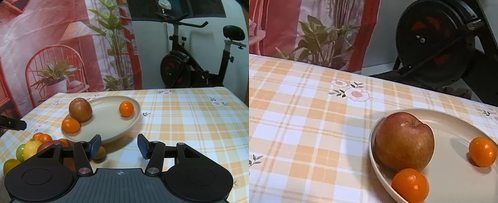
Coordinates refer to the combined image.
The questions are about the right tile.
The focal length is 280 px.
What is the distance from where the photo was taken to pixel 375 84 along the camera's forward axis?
48.3cm

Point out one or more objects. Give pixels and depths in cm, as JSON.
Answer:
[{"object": "apple", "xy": [404, 141], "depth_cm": 27.8}, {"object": "plate", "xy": [491, 199], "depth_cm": 30.1}]

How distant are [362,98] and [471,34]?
1.004 m

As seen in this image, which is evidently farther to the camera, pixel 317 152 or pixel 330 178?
pixel 317 152

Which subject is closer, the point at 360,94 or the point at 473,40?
the point at 360,94

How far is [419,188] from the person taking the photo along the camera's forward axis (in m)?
0.251

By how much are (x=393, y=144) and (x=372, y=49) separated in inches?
55.38

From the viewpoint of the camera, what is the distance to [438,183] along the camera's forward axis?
0.306 metres

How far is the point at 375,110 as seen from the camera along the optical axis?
40.8 cm

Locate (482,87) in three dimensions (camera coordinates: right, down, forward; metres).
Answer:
(0.526, -0.084, 1.290)

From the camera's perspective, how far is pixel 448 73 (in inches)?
55.26

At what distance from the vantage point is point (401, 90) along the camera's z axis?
0.487m

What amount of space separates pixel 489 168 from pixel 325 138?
0.219m

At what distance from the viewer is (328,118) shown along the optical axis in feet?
1.204

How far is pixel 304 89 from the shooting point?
1.358 feet

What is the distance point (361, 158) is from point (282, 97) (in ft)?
0.498

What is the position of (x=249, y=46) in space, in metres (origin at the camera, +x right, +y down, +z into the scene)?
(-0.315, -0.152, 0.666)

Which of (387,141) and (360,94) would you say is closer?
(387,141)
